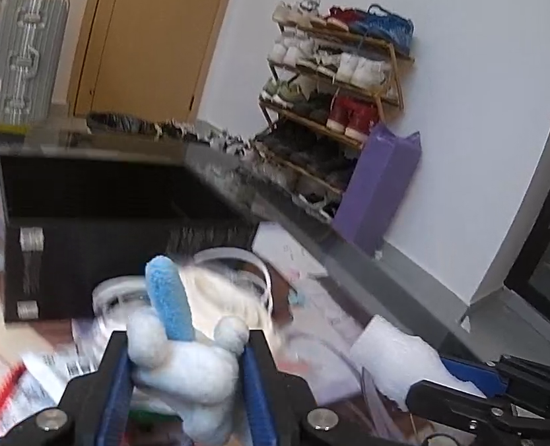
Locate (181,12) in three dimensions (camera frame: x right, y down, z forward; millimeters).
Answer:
(-549, -1378, 2343)

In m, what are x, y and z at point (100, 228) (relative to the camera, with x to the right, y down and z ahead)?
(-0.098, 0.003, 0.214)

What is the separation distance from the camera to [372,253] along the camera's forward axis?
1.791 meters

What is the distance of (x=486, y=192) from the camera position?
1.466 m

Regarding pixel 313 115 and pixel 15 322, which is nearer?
pixel 15 322

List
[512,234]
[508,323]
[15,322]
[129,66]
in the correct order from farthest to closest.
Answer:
[129,66] → [508,323] → [512,234] → [15,322]

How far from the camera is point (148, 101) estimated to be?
2536mm

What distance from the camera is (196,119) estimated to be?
281.3 centimetres

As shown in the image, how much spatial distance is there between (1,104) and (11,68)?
0.598 ft

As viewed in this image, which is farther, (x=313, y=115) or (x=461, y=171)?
(x=313, y=115)

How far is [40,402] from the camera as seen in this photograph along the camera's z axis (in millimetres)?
147

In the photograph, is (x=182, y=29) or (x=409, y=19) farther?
(x=182, y=29)

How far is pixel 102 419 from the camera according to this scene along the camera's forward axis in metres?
0.073

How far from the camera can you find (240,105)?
2501 millimetres

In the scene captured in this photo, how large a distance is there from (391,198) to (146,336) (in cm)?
164.7

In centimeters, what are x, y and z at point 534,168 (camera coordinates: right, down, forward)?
(100.7, -20.9, 131.3)

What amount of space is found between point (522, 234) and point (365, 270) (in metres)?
1.615

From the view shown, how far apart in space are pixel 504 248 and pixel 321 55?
115.2 cm

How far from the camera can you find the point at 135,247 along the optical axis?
23.4cm

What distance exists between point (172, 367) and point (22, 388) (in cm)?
11.0

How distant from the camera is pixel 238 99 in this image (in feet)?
8.238

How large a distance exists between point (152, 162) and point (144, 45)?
2349 mm

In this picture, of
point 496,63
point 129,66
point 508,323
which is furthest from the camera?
point 129,66
